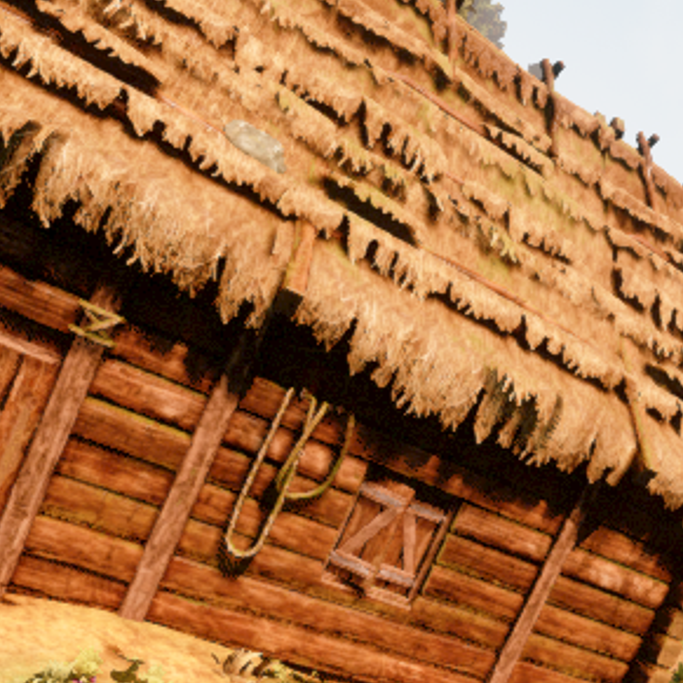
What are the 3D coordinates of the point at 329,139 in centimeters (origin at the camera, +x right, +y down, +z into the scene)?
(-3, -187, 797)

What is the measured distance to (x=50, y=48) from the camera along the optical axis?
21.9 ft

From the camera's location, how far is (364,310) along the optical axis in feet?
22.4

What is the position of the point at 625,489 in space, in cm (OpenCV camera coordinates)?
(326, 168, 808)

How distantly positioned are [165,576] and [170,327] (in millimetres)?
2271

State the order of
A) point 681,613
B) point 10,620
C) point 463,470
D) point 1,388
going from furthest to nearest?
point 681,613, point 463,470, point 1,388, point 10,620

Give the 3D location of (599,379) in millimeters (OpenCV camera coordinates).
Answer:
(2893, 429, 8107)

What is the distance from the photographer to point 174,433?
6904 mm

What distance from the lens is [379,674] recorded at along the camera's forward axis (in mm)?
7570

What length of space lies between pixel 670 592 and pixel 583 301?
3.70m

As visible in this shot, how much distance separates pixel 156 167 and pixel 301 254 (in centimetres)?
128

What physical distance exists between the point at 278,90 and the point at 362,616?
522 cm

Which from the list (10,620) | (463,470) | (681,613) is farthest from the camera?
(681,613)

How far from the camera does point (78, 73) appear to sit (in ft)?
21.8

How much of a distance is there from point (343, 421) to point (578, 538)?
3.10 metres

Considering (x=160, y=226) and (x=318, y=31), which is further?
(x=318, y=31)

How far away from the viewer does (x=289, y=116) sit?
7.80 metres

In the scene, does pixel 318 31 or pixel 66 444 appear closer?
pixel 66 444

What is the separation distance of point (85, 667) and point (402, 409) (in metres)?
3.50

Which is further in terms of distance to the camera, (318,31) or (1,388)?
(318,31)

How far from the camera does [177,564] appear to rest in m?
7.01

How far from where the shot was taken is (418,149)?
8.64 m

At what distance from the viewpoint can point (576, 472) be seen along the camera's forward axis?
791 cm
